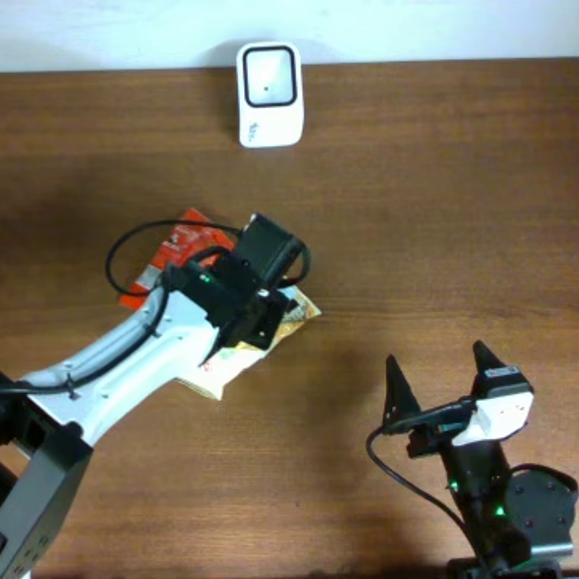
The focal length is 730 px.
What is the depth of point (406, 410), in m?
0.699
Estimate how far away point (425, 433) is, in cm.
69.7
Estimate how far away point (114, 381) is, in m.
0.511
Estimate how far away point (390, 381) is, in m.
0.756
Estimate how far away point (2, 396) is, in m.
0.463
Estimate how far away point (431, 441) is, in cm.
69.8
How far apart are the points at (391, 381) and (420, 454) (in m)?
0.077
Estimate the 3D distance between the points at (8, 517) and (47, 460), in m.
0.047
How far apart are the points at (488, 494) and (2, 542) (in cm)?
42.1
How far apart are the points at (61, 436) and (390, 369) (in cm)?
41.2
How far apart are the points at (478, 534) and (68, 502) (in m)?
0.400
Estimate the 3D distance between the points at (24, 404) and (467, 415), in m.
0.432
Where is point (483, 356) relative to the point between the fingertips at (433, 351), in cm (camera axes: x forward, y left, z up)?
-0.6, -5.0, -0.5
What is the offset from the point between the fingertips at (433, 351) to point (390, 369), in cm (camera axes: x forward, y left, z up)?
-1.2, 4.9, -1.7
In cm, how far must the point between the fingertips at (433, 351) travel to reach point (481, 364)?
5.3
